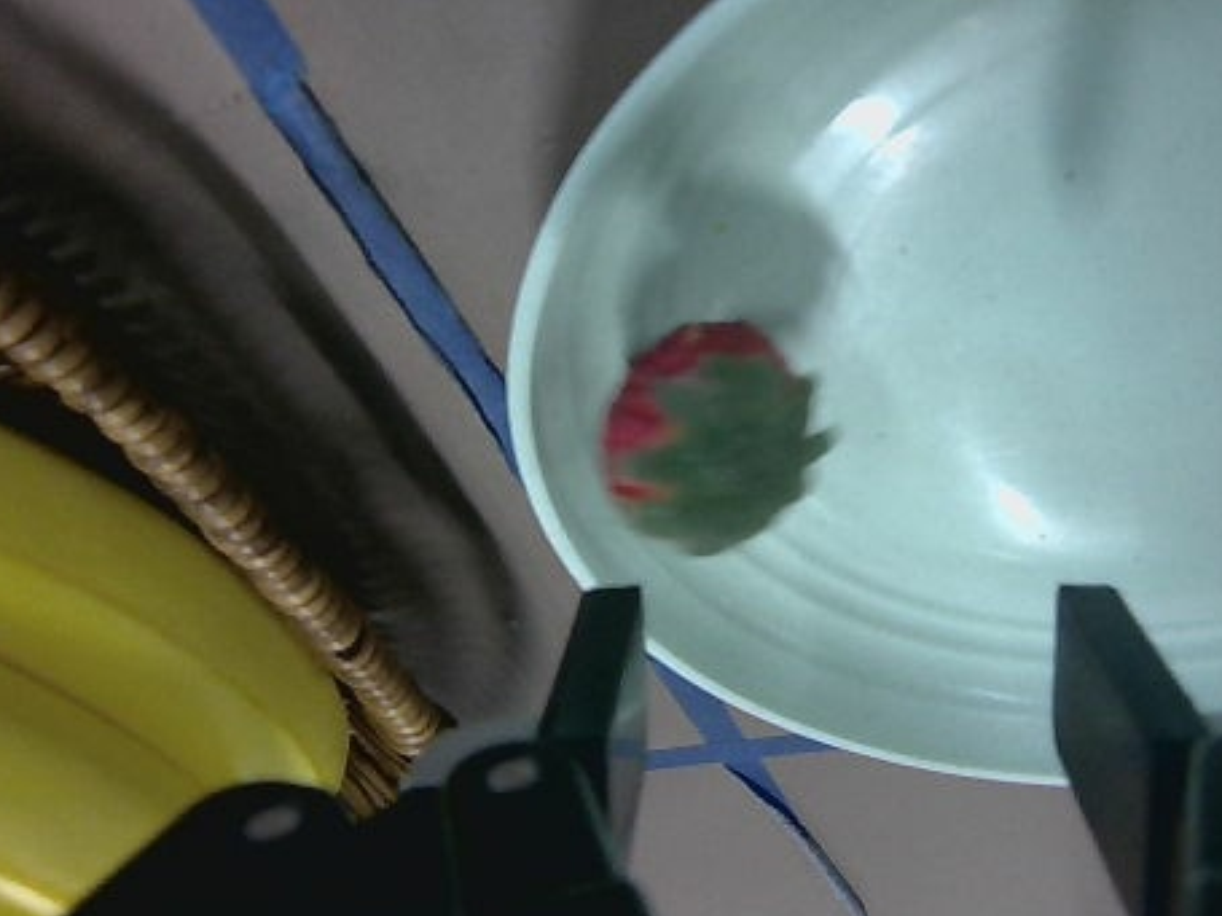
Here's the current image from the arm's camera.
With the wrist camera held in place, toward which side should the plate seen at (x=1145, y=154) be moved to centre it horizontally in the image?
Left.
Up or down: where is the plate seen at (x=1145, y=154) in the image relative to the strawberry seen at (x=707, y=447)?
Up.
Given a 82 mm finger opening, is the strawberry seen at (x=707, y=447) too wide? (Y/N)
N.
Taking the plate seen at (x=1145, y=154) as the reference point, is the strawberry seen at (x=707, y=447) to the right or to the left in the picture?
Left.
